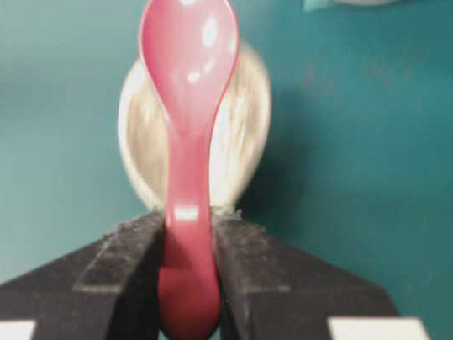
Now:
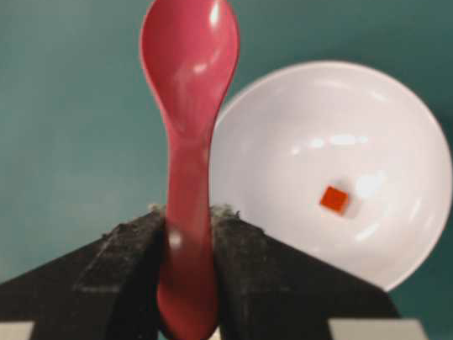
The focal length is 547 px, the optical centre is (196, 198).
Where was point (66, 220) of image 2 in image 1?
out of view
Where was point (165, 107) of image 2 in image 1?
moved
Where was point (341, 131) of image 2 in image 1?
out of view
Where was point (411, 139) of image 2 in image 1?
out of view
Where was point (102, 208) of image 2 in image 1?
out of view
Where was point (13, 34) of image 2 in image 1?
out of view
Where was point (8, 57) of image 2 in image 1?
out of view
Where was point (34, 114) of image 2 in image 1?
out of view
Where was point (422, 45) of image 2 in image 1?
out of view
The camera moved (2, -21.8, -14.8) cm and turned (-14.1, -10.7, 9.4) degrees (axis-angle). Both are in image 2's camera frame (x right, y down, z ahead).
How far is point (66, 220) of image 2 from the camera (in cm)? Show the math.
Same point in image 1: out of view, so can't triangulate
Estimated depth ≈ 47.4 cm
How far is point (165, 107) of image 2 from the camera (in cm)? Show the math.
Same point in image 1: it moved, so can't triangulate
Estimated depth ≈ 16.8 cm
